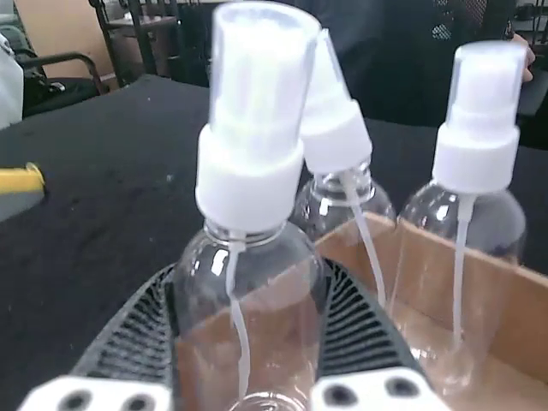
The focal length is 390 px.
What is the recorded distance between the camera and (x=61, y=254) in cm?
28.3

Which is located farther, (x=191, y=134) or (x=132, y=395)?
(x=191, y=134)

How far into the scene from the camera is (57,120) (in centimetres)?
49.4

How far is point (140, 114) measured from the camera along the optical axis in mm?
487

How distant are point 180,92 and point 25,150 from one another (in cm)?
20.5

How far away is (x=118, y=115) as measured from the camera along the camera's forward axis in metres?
0.491

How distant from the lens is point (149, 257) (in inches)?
10.72

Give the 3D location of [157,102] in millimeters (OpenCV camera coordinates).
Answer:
(-146, -132, 516)

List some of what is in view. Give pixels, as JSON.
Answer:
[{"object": "clear round plastic bottle", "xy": [248, 300]}]

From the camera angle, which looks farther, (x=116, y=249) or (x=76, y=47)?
(x=76, y=47)

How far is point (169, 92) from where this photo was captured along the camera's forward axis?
0.547 m

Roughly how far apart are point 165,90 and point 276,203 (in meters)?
0.509

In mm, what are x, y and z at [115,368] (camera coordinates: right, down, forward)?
(-32, 35, 82)

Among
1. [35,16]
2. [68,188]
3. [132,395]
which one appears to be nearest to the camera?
[132,395]

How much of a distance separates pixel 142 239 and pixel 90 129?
23.7cm

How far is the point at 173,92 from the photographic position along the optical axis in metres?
0.543

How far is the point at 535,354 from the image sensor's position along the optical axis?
6.74 inches

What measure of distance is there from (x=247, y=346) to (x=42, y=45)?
7.164ft
